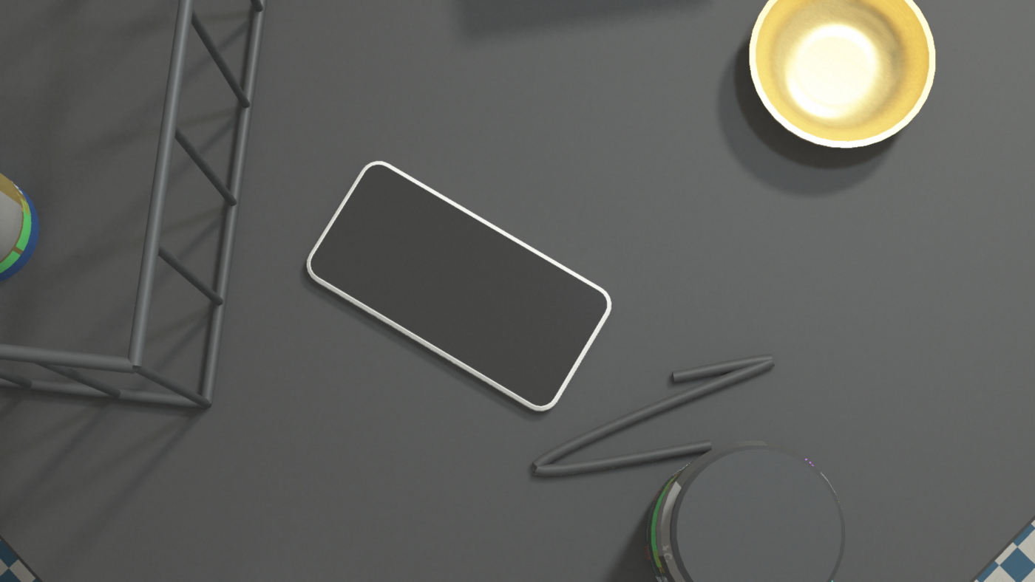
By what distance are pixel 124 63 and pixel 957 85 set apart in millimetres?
435

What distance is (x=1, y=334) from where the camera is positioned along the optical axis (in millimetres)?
905

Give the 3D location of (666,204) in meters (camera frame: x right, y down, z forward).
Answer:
(0.077, -0.045, 0.914)

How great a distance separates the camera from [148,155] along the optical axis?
920 mm

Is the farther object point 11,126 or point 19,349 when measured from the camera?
point 11,126

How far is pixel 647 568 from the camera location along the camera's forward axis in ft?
2.905

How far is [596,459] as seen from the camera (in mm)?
890

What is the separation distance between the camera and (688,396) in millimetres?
893

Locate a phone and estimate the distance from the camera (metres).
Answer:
(459, 286), 0.900 metres

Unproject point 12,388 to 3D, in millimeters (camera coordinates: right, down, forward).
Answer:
(-256, 50, 897)

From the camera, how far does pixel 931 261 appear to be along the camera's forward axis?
909 millimetres

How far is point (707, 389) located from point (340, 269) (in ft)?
0.643

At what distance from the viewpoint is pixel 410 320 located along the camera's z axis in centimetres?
89.7

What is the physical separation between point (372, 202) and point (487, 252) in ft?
0.212

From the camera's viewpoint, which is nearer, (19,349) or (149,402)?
(19,349)

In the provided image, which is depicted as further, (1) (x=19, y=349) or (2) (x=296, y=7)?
(2) (x=296, y=7)

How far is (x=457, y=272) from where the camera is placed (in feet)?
2.956

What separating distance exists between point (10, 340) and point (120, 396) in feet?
0.217
